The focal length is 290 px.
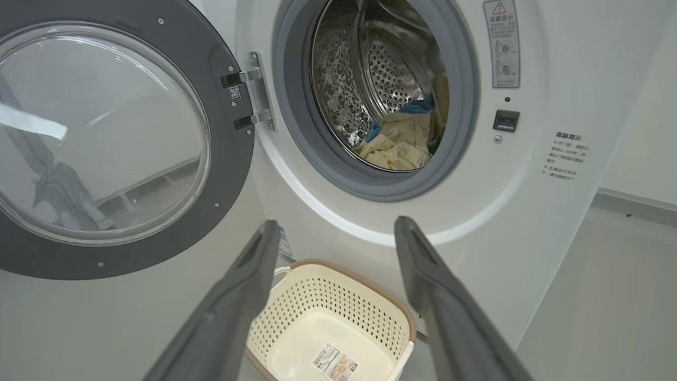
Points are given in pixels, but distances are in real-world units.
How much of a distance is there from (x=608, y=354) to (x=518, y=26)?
62.8cm

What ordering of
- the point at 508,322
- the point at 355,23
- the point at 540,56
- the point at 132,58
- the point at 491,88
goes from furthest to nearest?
the point at 355,23
the point at 508,322
the point at 132,58
the point at 491,88
the point at 540,56

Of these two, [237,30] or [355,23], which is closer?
[237,30]

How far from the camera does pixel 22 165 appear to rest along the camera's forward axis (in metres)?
0.322

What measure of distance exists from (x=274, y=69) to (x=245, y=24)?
0.078m

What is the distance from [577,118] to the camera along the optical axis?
24.4 cm

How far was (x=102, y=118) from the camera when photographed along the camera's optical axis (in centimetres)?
35.6

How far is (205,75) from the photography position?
42.9 cm

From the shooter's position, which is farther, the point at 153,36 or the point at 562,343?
the point at 562,343

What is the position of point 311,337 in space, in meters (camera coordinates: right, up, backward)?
(-0.056, -0.306, -0.610)

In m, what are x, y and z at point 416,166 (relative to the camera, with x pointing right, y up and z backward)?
(0.156, 0.049, -0.589)

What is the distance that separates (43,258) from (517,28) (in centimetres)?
62.5

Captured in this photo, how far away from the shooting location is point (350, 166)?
1.756ft

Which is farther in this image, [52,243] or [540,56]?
[52,243]

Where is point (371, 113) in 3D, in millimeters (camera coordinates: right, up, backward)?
(79, 186, -708)

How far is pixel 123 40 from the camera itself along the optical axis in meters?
0.345

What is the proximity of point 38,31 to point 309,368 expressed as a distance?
63.4cm

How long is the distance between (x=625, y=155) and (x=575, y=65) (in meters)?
0.736

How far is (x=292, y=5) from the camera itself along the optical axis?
384 mm

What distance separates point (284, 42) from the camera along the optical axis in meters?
0.428

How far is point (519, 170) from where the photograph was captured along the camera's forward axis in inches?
11.89

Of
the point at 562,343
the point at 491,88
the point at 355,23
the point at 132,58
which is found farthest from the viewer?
the point at 355,23

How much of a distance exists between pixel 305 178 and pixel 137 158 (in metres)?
0.275
